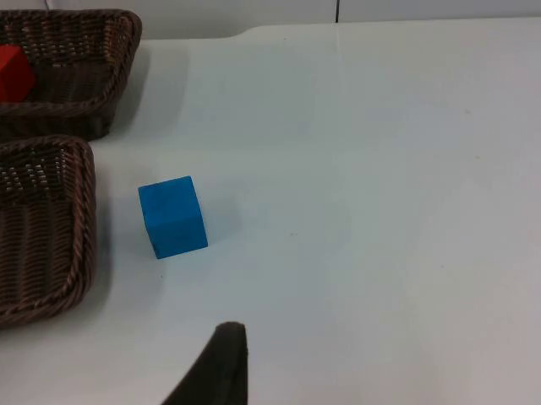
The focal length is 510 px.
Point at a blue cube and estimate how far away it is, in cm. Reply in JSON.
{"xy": [172, 213], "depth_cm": 44.5}
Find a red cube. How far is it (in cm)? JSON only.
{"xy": [18, 79], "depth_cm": 58.4}
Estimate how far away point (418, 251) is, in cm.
47.0
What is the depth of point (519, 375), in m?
0.392
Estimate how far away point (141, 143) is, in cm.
57.8
